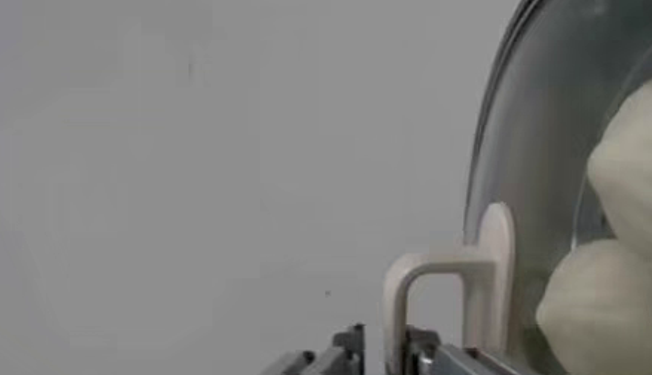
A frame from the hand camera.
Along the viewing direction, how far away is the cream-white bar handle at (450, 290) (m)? Seen from the camera, the cream-white bar handle at (450, 290) lies at a depth of 0.487 m.
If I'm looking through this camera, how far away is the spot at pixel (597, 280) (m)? The image puts the spot at pixel (597, 280) at a depth of 0.224 m.
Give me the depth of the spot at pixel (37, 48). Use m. From the lens, the spot at pixel (37, 48) is about 0.516 m away.
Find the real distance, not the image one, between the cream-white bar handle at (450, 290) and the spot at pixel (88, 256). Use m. The vector from the cream-white bar handle at (450, 290) to the spot at pixel (88, 256) has a length of 0.378 m.
